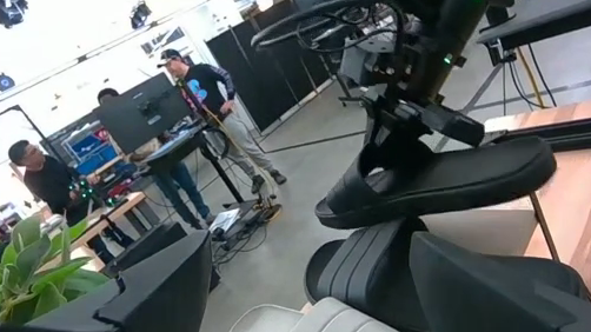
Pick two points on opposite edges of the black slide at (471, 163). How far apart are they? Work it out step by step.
Real size ≈ 19.5 cm
Endpoints: (335, 186), (550, 150)
Apparent size = √((550 - 335)² + (186 - 150)²) = 218 px
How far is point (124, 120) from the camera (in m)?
2.958
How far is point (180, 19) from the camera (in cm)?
450.5
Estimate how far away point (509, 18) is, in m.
0.993
